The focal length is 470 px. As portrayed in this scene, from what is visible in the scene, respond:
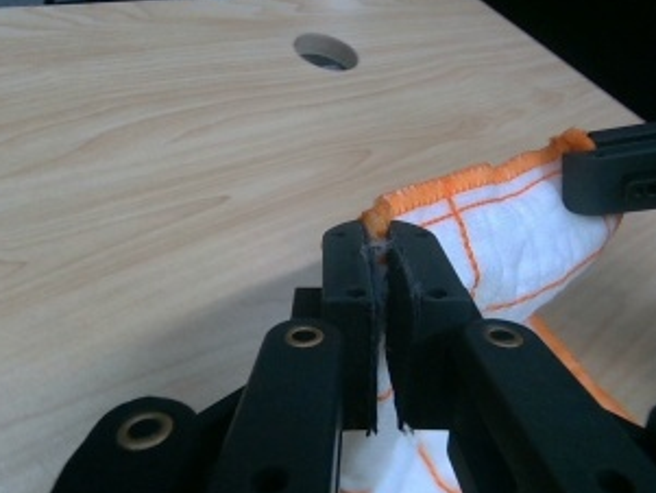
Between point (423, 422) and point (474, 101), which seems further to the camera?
point (474, 101)

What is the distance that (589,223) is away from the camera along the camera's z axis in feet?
0.561

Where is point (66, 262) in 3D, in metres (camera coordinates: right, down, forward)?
(-0.108, 0.007, 0.195)

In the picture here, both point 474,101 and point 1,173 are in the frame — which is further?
point 474,101

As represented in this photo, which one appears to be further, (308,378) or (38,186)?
(38,186)

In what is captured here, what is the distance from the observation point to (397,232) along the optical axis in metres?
0.104

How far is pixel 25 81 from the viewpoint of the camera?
0.836ft

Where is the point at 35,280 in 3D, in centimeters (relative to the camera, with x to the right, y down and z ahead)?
(-11.5, 1.3, 18.7)

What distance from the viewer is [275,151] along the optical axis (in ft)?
0.885

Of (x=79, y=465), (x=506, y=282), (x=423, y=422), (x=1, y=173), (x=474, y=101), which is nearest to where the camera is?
(x=79, y=465)

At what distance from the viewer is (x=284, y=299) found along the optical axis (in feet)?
0.686

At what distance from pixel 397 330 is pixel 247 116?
0.737ft

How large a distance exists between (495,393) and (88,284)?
0.177m

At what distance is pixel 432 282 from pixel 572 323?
0.646 feet

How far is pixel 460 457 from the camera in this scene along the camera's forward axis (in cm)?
7.5

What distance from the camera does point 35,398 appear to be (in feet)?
0.527

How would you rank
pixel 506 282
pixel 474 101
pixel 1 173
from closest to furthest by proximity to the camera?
pixel 506 282
pixel 1 173
pixel 474 101

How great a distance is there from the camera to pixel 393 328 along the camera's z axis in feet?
0.296

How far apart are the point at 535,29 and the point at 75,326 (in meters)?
0.575

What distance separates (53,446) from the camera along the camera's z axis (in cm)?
15.3

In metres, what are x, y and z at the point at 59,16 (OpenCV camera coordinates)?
(-0.170, -0.146, 0.299)

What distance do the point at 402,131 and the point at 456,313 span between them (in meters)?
0.254

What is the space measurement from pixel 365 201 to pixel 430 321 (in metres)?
0.189
